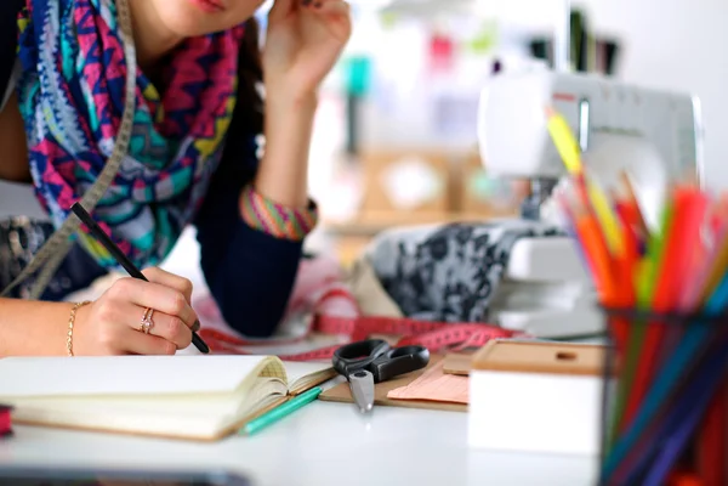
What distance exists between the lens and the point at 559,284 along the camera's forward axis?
3.75 ft

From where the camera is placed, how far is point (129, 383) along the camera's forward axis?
0.58 metres

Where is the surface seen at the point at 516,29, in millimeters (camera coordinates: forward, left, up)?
(3559, -702, 982)

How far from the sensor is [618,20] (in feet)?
11.4

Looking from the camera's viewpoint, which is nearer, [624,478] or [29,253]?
[624,478]

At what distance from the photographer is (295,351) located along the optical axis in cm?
97

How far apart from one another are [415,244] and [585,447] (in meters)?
0.72

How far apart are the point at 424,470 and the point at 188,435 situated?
167mm

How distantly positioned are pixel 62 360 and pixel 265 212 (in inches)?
20.2

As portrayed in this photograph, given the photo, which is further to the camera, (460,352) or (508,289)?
(508,289)

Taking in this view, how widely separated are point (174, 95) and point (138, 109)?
0.11 m

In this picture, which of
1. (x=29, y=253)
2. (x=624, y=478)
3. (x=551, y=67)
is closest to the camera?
(x=624, y=478)

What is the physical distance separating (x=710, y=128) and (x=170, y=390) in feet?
10.6

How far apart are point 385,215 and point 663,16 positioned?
1.51m

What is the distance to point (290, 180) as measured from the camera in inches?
44.4

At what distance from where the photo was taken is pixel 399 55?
3764 mm

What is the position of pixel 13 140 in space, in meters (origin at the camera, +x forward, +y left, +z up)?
(1.09, 0.50, 0.15)

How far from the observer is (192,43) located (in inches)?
45.1

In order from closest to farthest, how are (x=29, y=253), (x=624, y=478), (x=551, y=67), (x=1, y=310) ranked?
(x=624, y=478)
(x=1, y=310)
(x=29, y=253)
(x=551, y=67)

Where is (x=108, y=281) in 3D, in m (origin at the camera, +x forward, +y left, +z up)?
(1.82, 0.60, -0.09)

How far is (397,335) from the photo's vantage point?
104cm

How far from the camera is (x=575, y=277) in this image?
113 cm

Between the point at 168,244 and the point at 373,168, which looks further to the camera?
the point at 373,168
